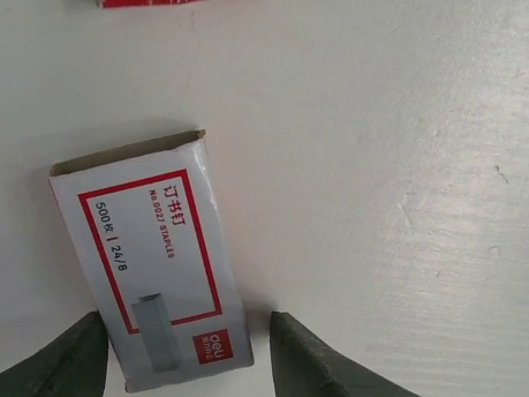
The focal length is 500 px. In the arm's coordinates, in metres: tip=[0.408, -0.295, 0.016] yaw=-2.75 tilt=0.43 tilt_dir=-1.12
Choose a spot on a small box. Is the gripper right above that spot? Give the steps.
Small box: pixel (134, 194)
Where the gripper would land: (187, 323)
Error right in the picture: about -0.011 m
Error up in the picture: about 0.044 m
Picture right, in the arm's axes = (cos(yaw), sin(yaw)) = (cos(-2.75), sin(-2.75)) = (-0.924, -0.382)
Picture up, in the arm's axes = (-sin(yaw), cos(yaw)) = (0.382, -0.924)
Move = error right * picture right + error up * picture up = -0.011 * (-0.924, -0.382) + 0.044 * (0.382, -0.924) = (0.027, -0.036) m
Goal = tip + move = (0.408, -0.295) + (0.027, -0.036) = (0.435, -0.331) m
Distance to move = sqrt(0.027^2 + (-0.036)^2) = 0.045 m
Lined up (within 0.02 m)? 0.045 >= 0.02, so no
